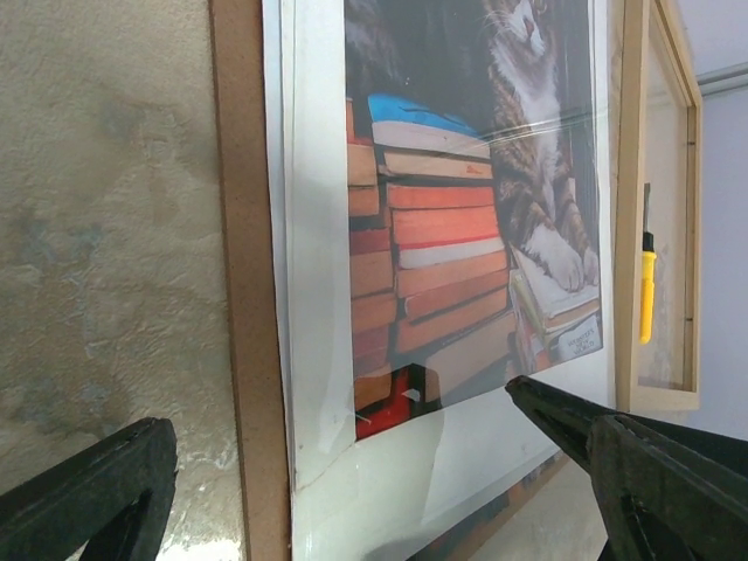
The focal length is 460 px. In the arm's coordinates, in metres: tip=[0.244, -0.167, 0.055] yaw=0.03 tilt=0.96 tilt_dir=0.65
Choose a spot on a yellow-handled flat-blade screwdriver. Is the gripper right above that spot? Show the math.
Yellow-handled flat-blade screwdriver: pixel (648, 244)
Spot straight below the gripper: (263, 413)
Error right in the picture ~ 0.384 m
Error up in the picture ~ 0.080 m
Picture right, in the arm's axes = (cos(yaw), sin(yaw)) = (cos(0.03), sin(0.03)) = (1.000, 0.030)
Picture up, in the arm's axes = (-sin(yaw), cos(yaw)) = (-0.030, 1.000)
Move = error right * picture right + error up * picture up = 0.384 * (1.000, 0.030) + 0.080 * (-0.030, 1.000) = (0.382, 0.092) m
Goal = tip + move = (0.244, -0.167) + (0.382, 0.092) = (0.626, -0.075) m
Distance to move = sqrt(0.382**2 + 0.092**2) = 0.393 m
Lined up (within 0.02 m)? 0.393 >= 0.02, so no
